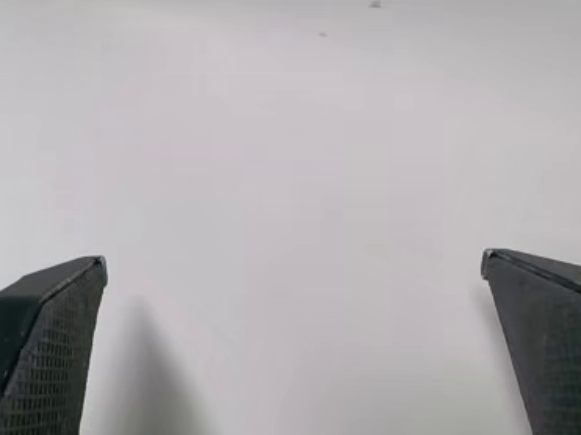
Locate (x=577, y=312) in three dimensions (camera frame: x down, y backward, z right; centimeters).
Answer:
(1.2, -7.9, 3.5)

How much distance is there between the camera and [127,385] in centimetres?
10.8

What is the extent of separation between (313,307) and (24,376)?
60 mm

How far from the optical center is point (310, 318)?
11.4 centimetres

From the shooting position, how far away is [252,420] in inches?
4.15

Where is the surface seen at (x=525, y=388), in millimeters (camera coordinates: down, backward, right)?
(25, -91, 33)

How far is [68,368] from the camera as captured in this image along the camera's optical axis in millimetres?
80

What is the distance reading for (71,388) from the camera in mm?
79

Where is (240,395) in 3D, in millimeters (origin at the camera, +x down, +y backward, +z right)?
(31, -108, -9)

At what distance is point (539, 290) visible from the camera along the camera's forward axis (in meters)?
0.089

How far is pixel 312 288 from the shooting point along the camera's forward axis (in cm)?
11.7

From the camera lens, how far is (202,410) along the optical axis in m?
0.106

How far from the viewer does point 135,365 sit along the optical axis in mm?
111
